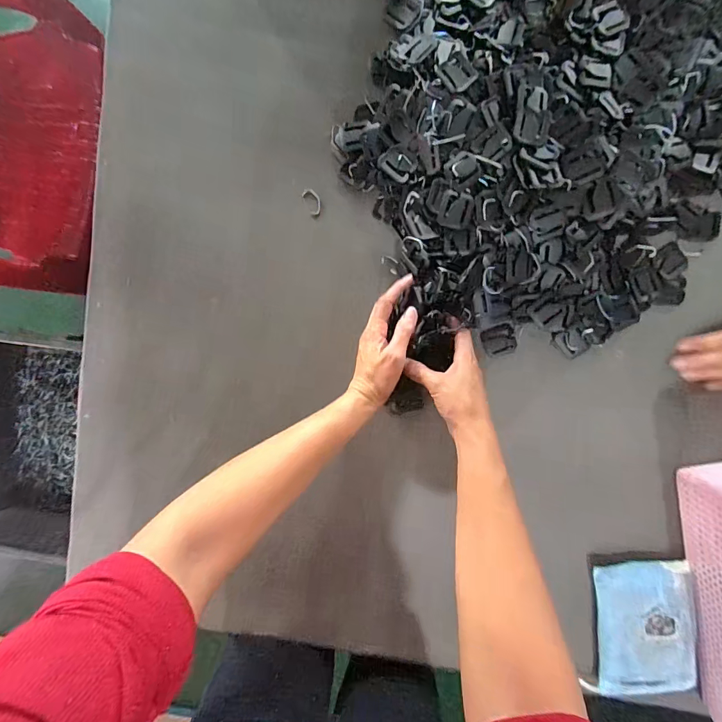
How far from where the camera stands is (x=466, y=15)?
425 mm

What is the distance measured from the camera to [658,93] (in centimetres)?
39.7

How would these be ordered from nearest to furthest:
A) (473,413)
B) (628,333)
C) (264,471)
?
1. (264,471)
2. (473,413)
3. (628,333)

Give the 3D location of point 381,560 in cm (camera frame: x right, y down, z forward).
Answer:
(2.7, 25.5, 47.9)

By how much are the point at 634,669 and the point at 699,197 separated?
1.871ft

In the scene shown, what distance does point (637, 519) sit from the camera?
0.46m

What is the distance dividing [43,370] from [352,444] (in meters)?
0.57

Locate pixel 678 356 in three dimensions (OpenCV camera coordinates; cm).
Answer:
(38.2, -0.5, 45.1)

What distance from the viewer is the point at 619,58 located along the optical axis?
413 mm

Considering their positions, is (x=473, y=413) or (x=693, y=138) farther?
(x=693, y=138)

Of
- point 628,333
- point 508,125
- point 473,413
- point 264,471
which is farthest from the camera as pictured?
point 628,333

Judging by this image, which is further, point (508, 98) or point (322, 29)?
point (322, 29)

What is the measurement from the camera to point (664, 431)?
18.28 inches

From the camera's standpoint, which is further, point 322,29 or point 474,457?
point 322,29

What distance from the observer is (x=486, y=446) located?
0.33 metres

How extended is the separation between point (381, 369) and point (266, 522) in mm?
174

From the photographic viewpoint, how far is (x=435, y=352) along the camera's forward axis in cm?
44.5

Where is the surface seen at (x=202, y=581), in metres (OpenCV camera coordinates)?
(-0.112, 0.156, 0.266)

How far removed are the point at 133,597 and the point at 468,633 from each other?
0.793 ft

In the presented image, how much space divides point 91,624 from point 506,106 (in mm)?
546

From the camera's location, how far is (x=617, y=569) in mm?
459

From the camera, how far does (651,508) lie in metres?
0.47

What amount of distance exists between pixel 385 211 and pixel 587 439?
0.38m
